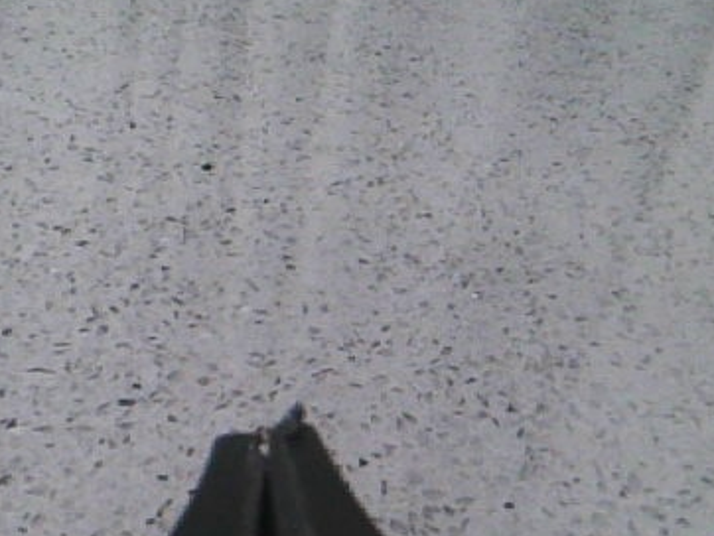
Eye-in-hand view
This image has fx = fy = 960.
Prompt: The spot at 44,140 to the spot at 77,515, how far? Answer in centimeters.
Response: ~11.6cm

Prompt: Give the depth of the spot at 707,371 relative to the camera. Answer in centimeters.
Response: ~20.5cm

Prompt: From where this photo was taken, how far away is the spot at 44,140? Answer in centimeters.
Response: ~23.9cm

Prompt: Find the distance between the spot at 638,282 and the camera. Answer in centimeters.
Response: ~22.7cm

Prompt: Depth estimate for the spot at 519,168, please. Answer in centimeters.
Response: ~25.9cm

